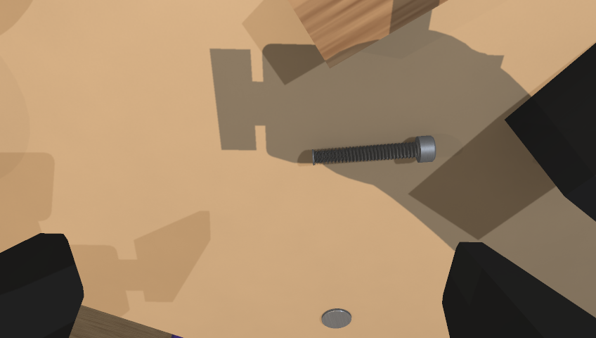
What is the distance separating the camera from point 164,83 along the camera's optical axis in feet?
0.613

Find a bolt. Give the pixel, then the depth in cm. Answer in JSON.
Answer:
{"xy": [381, 151], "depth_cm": 19.9}

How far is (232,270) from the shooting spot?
0.260m

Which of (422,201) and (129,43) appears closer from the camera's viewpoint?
(129,43)

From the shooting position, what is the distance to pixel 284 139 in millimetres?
204

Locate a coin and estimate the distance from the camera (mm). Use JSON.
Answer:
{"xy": [336, 318], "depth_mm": 287}

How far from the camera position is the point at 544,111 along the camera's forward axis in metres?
0.181

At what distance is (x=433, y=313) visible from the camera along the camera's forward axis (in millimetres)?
287

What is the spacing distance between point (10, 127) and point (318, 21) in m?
0.154

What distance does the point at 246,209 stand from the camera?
0.757 ft

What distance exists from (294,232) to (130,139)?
0.327ft

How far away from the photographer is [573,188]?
15.3 cm

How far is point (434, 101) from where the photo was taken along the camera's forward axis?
193 millimetres

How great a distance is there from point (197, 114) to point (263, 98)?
32mm

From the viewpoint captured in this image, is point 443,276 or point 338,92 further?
point 443,276

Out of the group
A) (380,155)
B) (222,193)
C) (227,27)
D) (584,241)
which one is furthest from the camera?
(584,241)

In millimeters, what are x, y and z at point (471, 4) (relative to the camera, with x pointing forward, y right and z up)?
(168, 68, 64)

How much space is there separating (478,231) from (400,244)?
0.044 meters

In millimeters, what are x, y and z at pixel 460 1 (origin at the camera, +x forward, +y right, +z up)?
(167, 64, 65)
